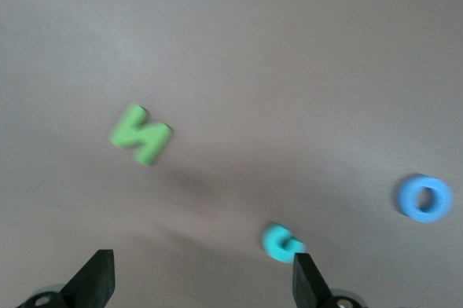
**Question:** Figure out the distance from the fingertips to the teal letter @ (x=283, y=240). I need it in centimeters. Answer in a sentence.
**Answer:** The separation between the fingertips and the teal letter @ (x=283, y=240) measures 7.6 cm.

